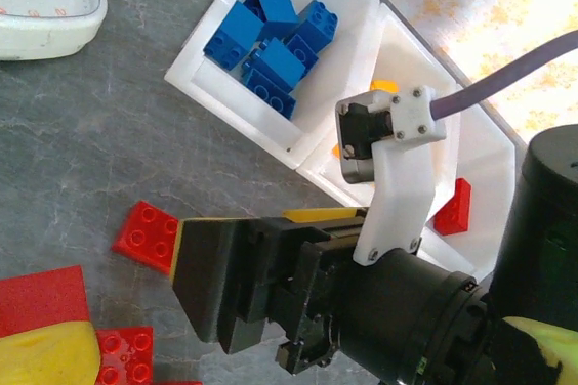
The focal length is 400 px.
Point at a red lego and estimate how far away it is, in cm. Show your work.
Position in the image: (147, 236)
Edge pixels: (139, 261), (162, 211)
Size in pixels = √((162 − 139)² + (261 − 211)²) = 55 px
True size ≈ 3.4 cm
Distance = focal length × true size / size in pixels = 400 × 3.4 / 55 = 24.7 cm
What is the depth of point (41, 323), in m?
0.192
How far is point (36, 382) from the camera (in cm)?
7.4
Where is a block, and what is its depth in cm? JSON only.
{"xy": [270, 5], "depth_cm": 34.7}
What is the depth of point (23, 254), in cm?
22.1
